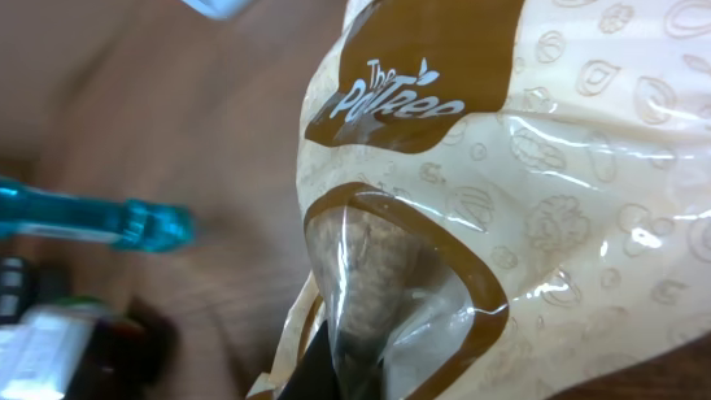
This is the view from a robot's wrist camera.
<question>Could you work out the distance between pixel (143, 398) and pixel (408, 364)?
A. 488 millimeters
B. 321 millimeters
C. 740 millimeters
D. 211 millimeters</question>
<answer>B</answer>
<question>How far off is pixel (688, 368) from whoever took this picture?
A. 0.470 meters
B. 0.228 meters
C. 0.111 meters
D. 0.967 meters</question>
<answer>C</answer>
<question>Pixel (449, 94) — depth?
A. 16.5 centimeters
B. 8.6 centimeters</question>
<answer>A</answer>
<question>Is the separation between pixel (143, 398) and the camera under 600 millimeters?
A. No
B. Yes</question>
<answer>B</answer>
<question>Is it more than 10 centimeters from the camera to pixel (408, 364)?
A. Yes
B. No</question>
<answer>B</answer>
